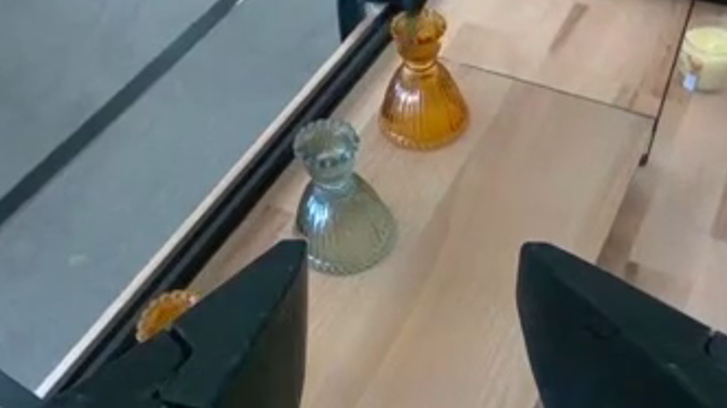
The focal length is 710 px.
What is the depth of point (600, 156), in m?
0.51
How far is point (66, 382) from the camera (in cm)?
46.7
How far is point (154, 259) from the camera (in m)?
0.53
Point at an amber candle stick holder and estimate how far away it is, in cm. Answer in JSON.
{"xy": [424, 115], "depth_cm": 52.7}
